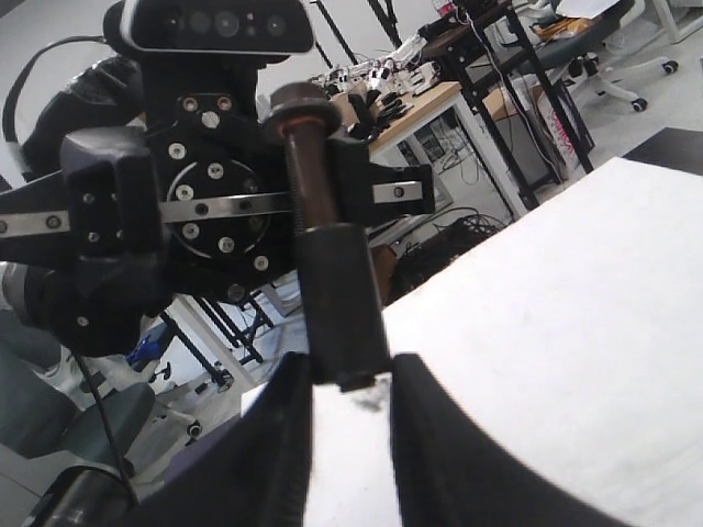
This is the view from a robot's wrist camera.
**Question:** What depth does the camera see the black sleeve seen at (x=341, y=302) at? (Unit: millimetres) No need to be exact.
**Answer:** roughly 119 mm

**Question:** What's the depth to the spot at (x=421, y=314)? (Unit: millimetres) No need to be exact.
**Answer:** roughly 662 mm

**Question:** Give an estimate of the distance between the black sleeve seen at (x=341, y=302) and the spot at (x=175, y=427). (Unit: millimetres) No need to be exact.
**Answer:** roughly 2522 mm

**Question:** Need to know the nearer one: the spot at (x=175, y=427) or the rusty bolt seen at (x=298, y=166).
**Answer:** the rusty bolt seen at (x=298, y=166)

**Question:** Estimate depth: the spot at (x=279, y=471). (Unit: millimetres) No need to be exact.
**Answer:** roughly 72 mm

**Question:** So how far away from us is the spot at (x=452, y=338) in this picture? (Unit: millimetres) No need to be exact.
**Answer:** roughly 581 mm

